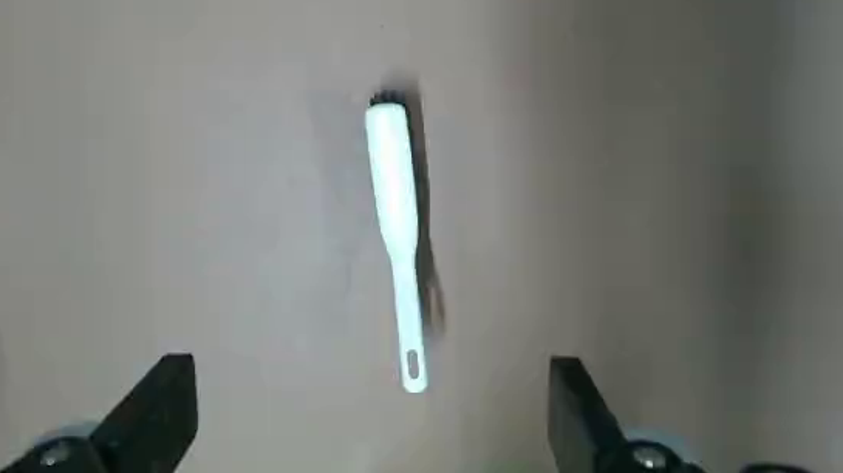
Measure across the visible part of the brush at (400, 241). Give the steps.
True size ≈ 29.3 cm
Opposite edges: (383, 93), (419, 392)
Apparent size = √((419 − 383)² + (392 − 93)²) = 301 px
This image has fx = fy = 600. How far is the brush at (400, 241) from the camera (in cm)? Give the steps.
Distance from the camera = focal length × true size ÷ apparent size = 600 × 29.3 ÷ 301 = 58.4 cm
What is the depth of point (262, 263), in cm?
64.3
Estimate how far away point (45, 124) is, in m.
0.622
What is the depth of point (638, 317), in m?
0.641
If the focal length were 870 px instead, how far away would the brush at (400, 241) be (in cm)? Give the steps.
Distance from the camera = focal length × true size ÷ apparent size = 870 × 29.3 ÷ 301 = 84.7 cm
